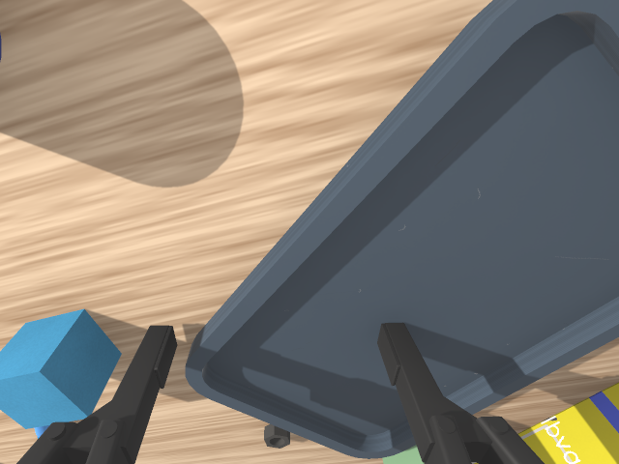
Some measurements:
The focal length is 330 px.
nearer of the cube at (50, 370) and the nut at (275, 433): The cube.
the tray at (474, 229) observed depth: 11.5 cm.
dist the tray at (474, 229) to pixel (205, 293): 9.9 cm.
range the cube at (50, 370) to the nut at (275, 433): 11.2 cm.
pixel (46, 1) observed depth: 7.4 cm.
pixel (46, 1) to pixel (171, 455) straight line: 22.5 cm.
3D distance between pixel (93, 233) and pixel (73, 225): 0.7 cm.
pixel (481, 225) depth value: 11.4 cm.
